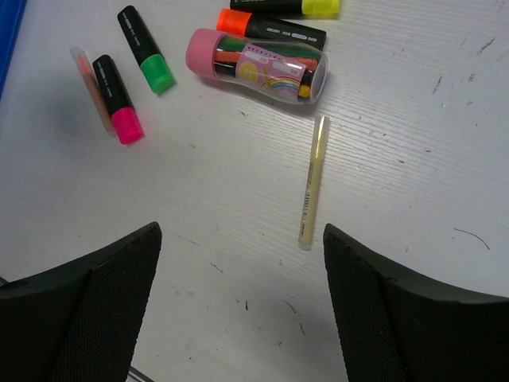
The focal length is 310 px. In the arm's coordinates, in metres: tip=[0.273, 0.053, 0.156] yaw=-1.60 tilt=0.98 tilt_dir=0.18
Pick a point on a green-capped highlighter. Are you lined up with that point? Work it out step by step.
Green-capped highlighter: pixel (154, 68)
Going straight down, the gripper lands at: (294, 222)
Offset right in the picture ≈ -0.141 m
Offset up in the picture ≈ 0.157 m
Picture right, in the arm's axes = (cos(yaw), sin(yaw)) = (cos(-1.60), sin(-1.60)) = (-0.029, -1.000)
Picture up, in the arm's axes = (-sin(yaw), cos(yaw)) = (1.000, -0.029)
Move = offset right × picture right + offset up × picture up = -0.141 × (-0.029, -1.000) + 0.157 × (1.000, -0.029) = (0.161, 0.136) m
Target = tip + move = (0.273, 0.053) + (0.161, 0.136) = (0.434, 0.189) m
Length of the move = √(0.161² + 0.136²) = 0.211 m
Lined up (within 0.02 m)? 0.211 ≥ 0.02, so no
